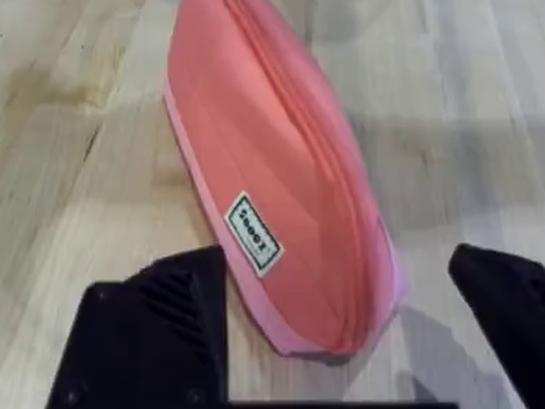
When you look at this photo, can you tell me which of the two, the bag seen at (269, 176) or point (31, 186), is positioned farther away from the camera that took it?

Point (31, 186) is further.

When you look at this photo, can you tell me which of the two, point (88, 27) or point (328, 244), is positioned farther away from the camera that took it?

Point (88, 27) is further.

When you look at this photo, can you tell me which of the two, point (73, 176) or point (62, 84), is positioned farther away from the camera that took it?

Point (62, 84) is further.

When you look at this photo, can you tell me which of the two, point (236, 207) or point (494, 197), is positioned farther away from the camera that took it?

Point (494, 197) is further.

